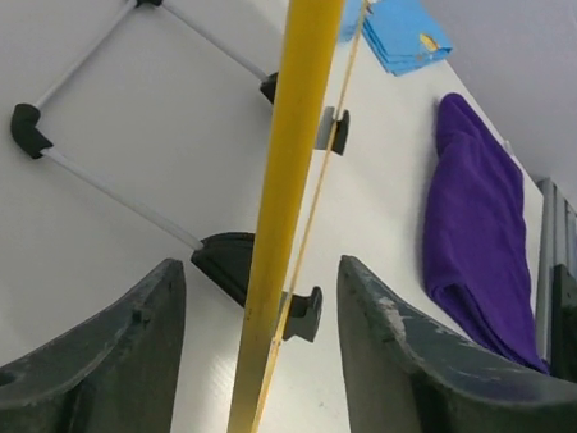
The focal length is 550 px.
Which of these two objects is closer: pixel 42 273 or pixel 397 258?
pixel 42 273

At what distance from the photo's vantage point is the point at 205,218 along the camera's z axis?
29.2 cm

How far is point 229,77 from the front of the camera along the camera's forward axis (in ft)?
1.189

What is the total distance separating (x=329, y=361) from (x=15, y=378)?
254 millimetres

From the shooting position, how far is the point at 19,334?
200 millimetres

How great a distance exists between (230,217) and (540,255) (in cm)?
46.6

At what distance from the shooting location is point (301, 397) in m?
0.285

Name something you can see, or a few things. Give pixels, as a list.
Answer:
- wire stand [100, 108]

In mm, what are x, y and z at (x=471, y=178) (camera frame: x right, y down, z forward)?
(171, -36, 523)

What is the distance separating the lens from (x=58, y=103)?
257mm

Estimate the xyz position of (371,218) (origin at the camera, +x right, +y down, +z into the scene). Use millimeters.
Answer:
(61, 1, 411)

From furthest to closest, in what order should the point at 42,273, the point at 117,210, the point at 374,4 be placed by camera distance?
the point at 374,4 > the point at 117,210 > the point at 42,273

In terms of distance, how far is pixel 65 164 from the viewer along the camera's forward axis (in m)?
0.243

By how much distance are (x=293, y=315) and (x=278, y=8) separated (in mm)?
285

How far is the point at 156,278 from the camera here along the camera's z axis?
12.2 centimetres

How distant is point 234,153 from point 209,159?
2.4 centimetres

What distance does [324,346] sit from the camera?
0.315 m

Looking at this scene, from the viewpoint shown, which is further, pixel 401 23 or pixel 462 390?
pixel 401 23
